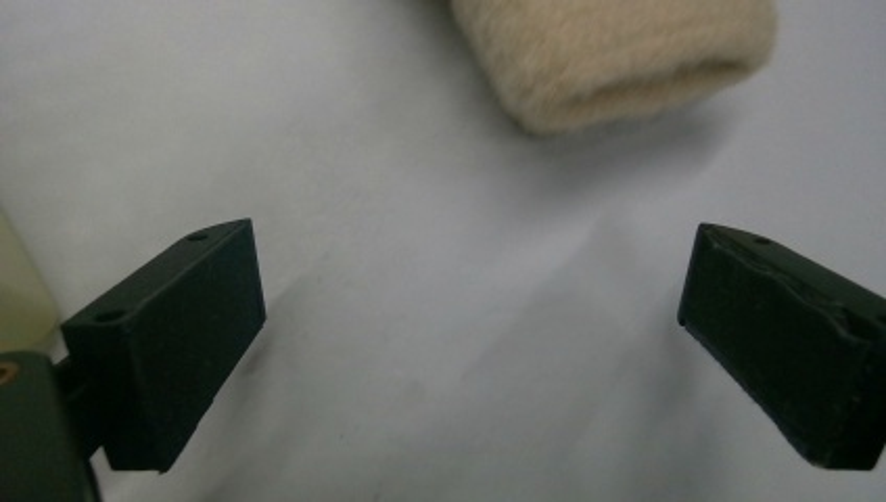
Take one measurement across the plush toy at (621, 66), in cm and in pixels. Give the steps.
True size ≈ 7.0 cm
Opposite edges: (483, 66), (757, 66)
Size in the image = 757 − 483 = 274 px
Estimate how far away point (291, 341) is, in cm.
10.4
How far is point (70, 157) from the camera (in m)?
0.119
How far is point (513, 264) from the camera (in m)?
0.115
